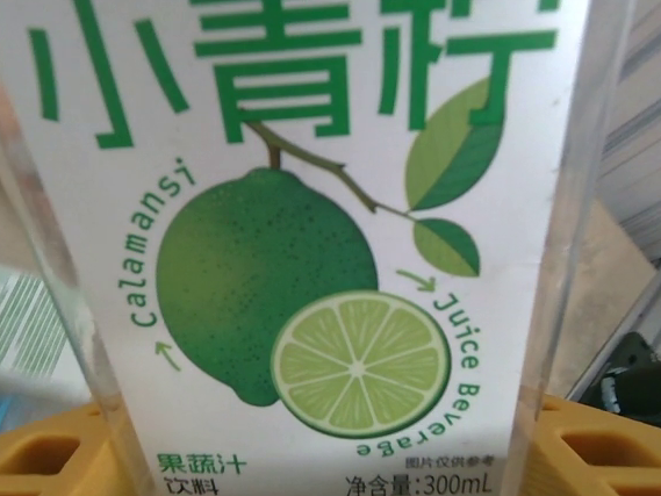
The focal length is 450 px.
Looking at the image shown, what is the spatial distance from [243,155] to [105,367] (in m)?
0.04

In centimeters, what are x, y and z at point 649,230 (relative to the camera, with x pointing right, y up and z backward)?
(46.5, 2.5, -66.7)

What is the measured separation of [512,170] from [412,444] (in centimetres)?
3.8

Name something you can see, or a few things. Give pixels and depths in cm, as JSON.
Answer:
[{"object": "calamansi juice bottle", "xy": [299, 256], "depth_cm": 5.0}]

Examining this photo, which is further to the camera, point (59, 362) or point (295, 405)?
point (59, 362)

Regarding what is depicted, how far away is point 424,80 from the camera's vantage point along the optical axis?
4.2 centimetres

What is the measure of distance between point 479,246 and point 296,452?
3.7 cm

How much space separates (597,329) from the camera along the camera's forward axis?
1.652 feet

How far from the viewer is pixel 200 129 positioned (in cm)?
4.4

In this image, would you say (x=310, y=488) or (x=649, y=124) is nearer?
(x=310, y=488)

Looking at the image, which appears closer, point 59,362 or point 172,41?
point 172,41

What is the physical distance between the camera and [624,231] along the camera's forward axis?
62.2cm

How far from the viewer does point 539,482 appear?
0.224ft

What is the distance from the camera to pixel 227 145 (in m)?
0.04

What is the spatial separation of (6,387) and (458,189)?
0.839 ft

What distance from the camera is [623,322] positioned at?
53.0 centimetres

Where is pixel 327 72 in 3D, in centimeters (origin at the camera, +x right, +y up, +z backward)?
(0.0, 1.6, -4.1)

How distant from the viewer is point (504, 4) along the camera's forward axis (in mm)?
40
